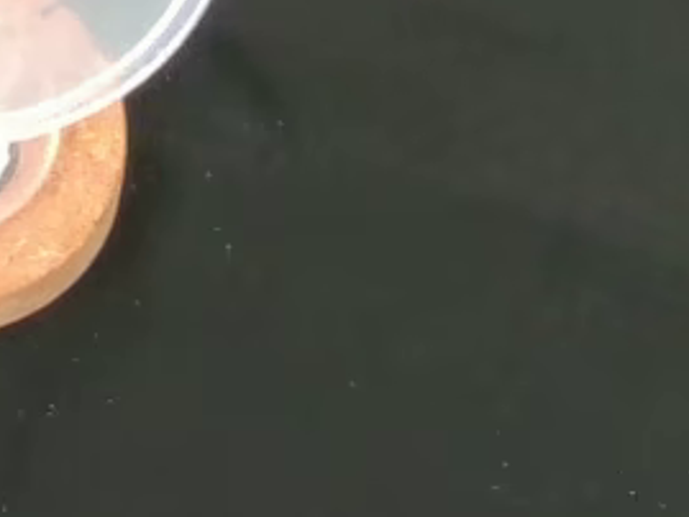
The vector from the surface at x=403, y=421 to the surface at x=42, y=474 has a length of eight centimetres.
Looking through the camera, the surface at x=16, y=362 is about thirty-six centimetres away.
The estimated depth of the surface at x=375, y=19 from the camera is forty centimetres.
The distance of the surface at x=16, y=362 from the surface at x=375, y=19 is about twelve centimetres.
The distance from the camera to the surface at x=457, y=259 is thirty-nine centimetres.
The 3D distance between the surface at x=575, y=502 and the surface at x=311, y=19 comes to fourteen centimetres.
